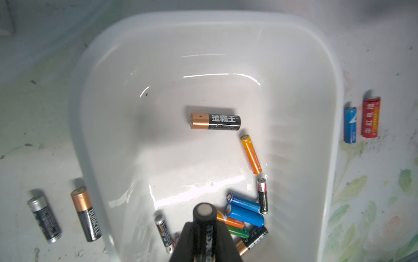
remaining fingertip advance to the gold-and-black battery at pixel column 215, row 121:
6 cm.
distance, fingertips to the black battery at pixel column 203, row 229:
2 cm.
